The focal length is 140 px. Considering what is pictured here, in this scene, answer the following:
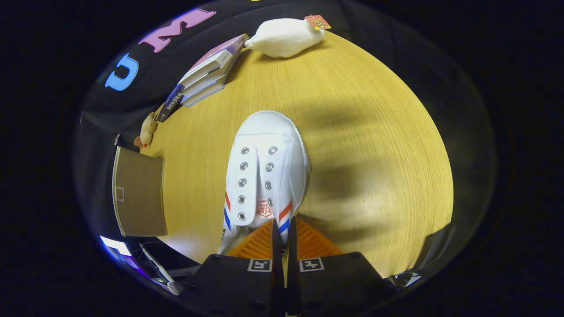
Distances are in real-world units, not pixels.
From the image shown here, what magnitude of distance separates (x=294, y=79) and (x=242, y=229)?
27.6 cm

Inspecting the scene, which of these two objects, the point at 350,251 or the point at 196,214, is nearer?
the point at 350,251

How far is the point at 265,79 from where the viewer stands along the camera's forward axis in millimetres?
249

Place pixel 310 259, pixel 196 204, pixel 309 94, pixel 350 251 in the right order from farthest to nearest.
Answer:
pixel 196 204
pixel 309 94
pixel 350 251
pixel 310 259

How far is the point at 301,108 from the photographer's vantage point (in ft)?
0.636

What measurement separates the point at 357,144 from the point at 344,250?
139 mm

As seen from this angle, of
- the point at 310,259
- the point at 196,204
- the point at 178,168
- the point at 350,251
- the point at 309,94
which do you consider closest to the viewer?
the point at 310,259

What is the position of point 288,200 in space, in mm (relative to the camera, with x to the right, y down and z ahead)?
(3, 39, 132)

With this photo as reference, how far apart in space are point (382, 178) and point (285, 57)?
13.14 inches

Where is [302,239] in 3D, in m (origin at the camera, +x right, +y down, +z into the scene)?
(0.014, 0.069, 0.100)

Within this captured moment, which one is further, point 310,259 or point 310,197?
point 310,197

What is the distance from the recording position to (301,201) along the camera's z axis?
0.148 m

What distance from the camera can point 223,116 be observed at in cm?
25.9

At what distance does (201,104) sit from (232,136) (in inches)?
8.79

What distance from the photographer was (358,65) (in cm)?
18.1

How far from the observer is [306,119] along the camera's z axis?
0.609 ft

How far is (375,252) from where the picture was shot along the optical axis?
4.20 inches

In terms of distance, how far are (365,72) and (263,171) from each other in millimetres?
252

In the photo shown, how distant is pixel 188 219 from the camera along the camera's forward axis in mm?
224

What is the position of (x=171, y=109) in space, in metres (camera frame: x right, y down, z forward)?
(-0.422, -0.232, 0.370)

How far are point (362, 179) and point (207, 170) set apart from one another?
0.241m

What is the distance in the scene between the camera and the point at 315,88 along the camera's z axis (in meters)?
0.197

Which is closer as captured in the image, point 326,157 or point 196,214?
point 326,157
